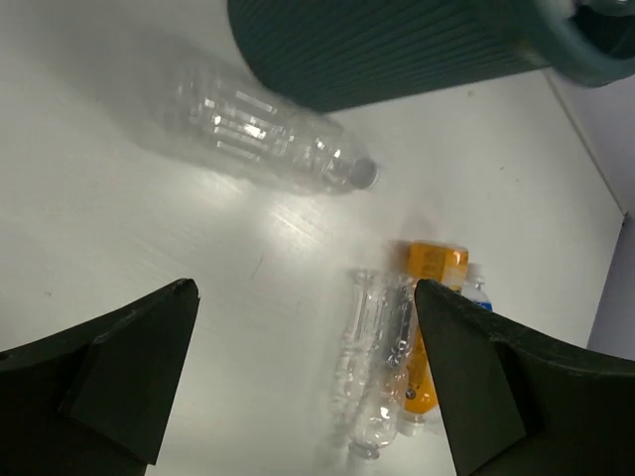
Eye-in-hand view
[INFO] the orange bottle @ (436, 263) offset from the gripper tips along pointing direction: 16 cm
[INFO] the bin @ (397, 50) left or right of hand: Right
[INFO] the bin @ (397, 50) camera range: 21 cm
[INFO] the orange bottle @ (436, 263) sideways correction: 13 cm right
